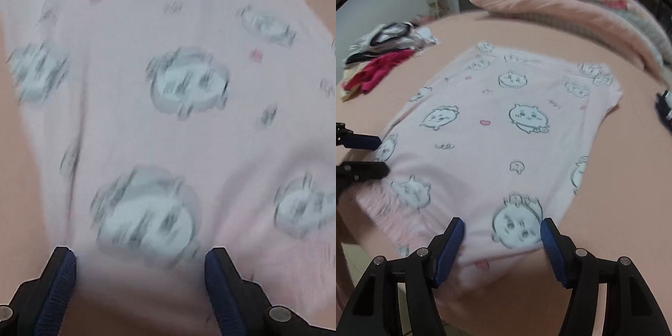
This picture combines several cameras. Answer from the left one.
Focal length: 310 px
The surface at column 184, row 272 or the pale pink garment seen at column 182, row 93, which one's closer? surface at column 184, row 272
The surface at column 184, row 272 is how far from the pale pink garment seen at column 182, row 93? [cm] 9.1
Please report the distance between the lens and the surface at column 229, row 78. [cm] 17.0
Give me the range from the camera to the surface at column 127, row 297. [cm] 12.1
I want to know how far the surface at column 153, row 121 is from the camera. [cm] 15.0
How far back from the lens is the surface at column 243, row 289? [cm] 9.2
